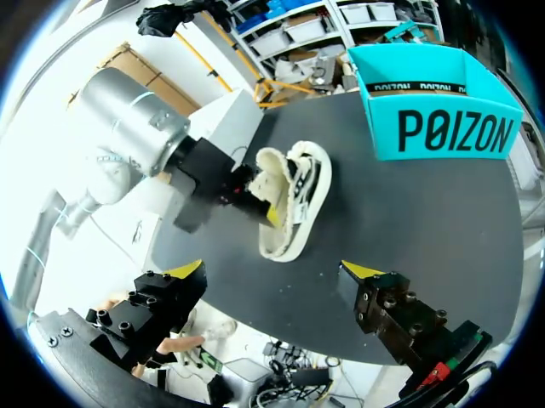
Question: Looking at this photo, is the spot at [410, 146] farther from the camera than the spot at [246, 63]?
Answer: No

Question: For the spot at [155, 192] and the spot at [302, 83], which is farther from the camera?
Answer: The spot at [302, 83]

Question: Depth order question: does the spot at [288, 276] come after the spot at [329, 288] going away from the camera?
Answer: Yes

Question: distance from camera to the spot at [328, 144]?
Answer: 416 mm

